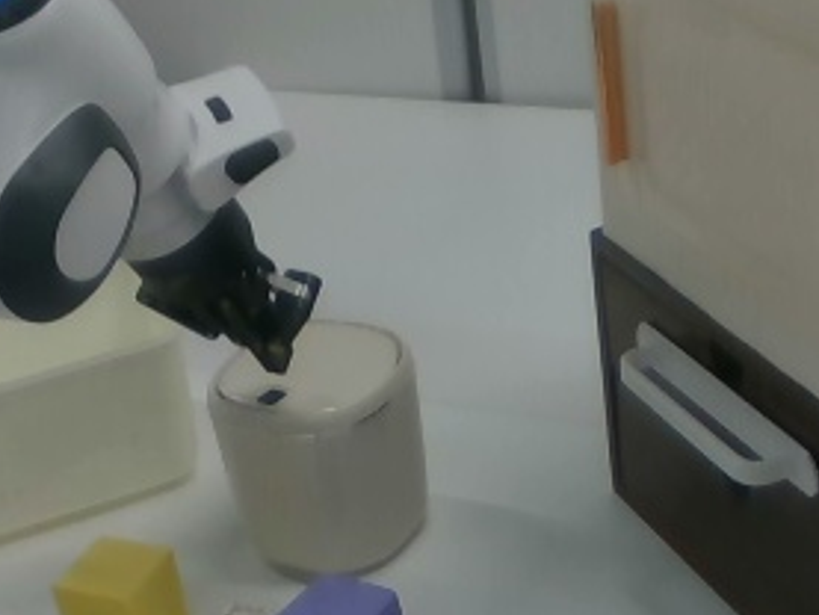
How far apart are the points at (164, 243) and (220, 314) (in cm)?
12.1
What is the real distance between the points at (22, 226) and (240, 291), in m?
0.231
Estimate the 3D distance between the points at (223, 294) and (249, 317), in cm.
3.0
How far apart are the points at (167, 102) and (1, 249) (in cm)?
15.0
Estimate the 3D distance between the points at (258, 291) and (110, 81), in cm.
19.8
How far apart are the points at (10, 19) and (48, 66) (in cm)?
2.8
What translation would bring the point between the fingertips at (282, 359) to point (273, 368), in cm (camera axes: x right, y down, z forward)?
-0.5, 0.7, -1.2
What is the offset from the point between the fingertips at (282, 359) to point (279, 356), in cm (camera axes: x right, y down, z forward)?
0.0, 0.0, -2.1
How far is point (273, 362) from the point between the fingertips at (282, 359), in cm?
2.1
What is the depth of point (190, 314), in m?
1.144
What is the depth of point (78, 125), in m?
0.896
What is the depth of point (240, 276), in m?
1.075
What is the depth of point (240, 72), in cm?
102.6
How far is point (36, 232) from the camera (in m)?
0.877
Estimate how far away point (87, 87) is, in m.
0.904
